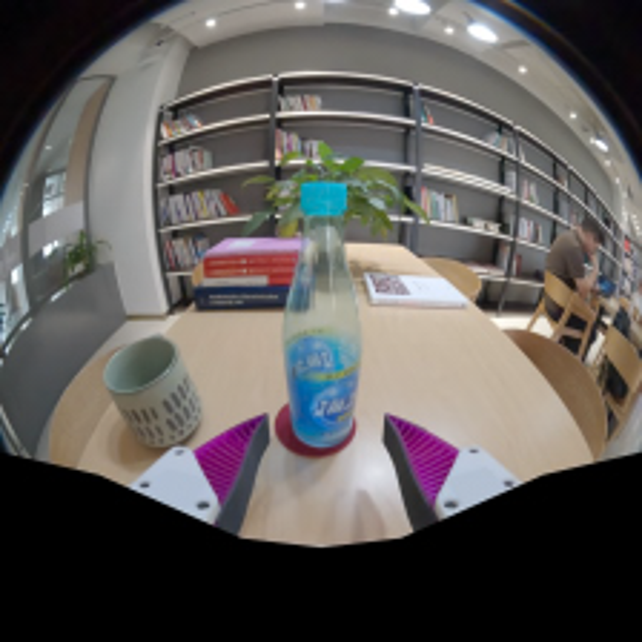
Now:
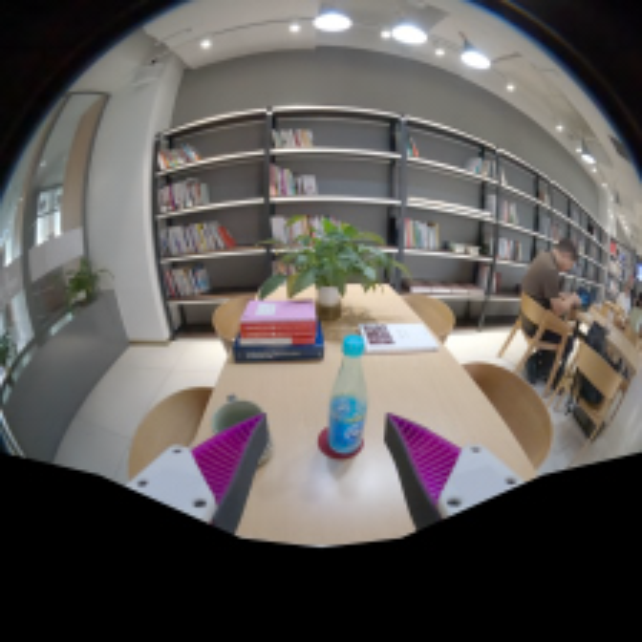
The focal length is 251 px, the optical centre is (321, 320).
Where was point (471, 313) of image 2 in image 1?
[490, 296]
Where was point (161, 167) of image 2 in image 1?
[164, 136]
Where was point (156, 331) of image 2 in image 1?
[153, 303]
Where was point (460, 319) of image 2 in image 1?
[479, 299]
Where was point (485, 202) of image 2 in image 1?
[505, 178]
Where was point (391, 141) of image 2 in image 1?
[404, 110]
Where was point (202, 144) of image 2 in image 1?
[205, 113]
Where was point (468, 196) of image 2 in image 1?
[487, 171]
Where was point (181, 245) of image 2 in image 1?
[182, 213]
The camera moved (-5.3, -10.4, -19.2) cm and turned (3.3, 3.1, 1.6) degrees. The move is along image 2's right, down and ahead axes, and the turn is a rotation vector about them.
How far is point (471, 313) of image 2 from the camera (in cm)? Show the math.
In image 1: (490, 296)
Lens distortion: too large to triangulate
Depth by eye ≈ 262.9 cm
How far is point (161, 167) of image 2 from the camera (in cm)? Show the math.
In image 1: (164, 136)
Lens distortion: too large to triangulate
Depth by eye ≈ 156.6 cm
